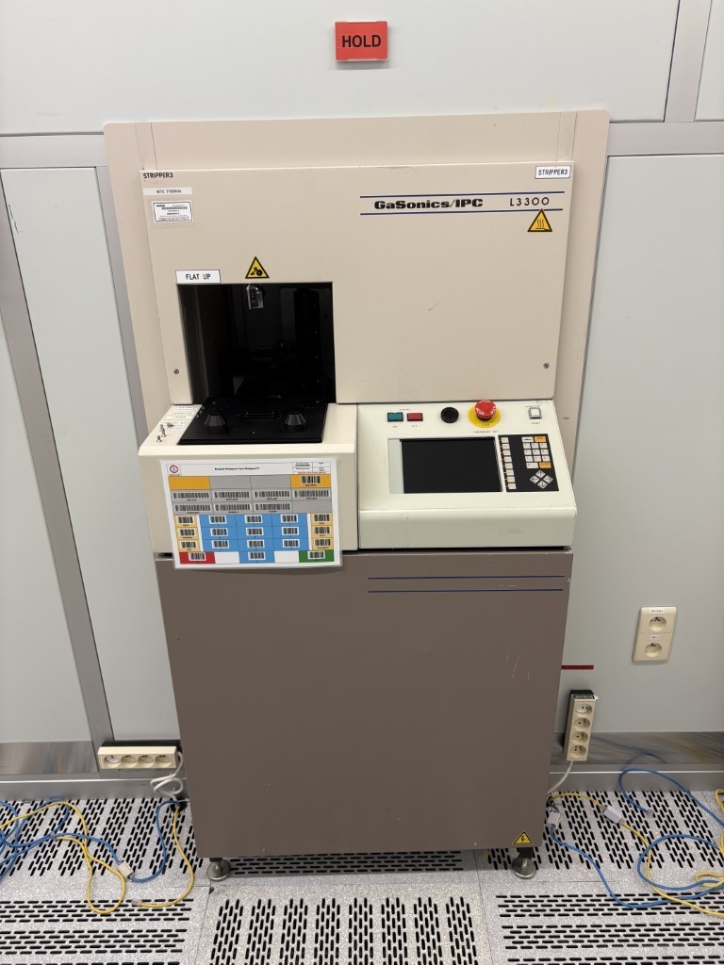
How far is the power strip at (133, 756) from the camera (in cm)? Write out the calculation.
Edges: (96, 756), (180, 756)
Actual size ~ 21.0 cm
Apparent size = 180 - 96 = 84 px
Focal length ~ 720 px
Depth = focal length * actual size / apparent size = 720 * 21.0 / 84 = 180.0 cm
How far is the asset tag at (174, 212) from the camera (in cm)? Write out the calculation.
Edges: (152, 212), (192, 211)
Actual size ~ 7.2 cm
Apparent size = sqrt((192 - 152)**2 + (212 - 211)**2) = 40 px
Depth = focal length * actual size / apparent size = 720 * 7.2 / 40 = 129.6 cm
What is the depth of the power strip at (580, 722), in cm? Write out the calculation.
Edges: (584, 690), (575, 762)
Actual size ~ 17.8 cm
Apparent size = sqrt((584 - 575)**2 + (762 - 690)**2) = 73 px
Depth = focal length * actual size / apparent size = 720 * 17.8 / 73 = 175.6 cm
